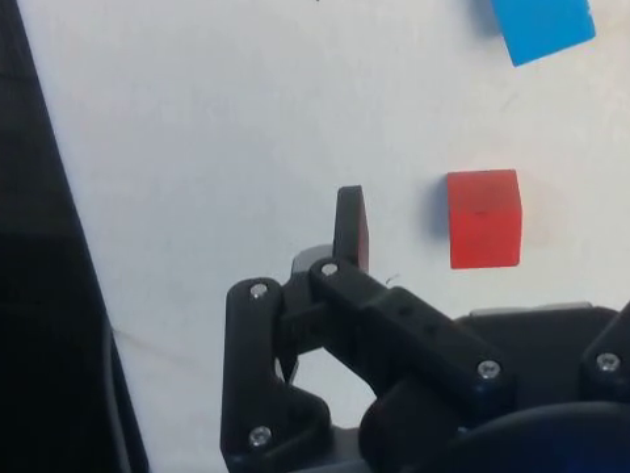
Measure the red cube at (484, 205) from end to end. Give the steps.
Physical size ~ 6.8 cm
Endpoints: (483, 171), (487, 266)
Size in pixels = sqrt((487 - 483)**2 + (266 - 171)**2) = 95 px
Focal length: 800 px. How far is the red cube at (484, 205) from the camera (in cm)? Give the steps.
Depth = focal length * physical size / size in pixels = 800 * 6.8 / 95 = 57.3 cm
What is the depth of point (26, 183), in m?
1.719
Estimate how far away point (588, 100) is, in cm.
53.1
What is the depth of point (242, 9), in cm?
49.7
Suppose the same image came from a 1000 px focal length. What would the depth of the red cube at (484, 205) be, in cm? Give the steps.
Depth = focal length * physical size / size in pixels = 1000 * 6.8 / 95 = 71.6 cm
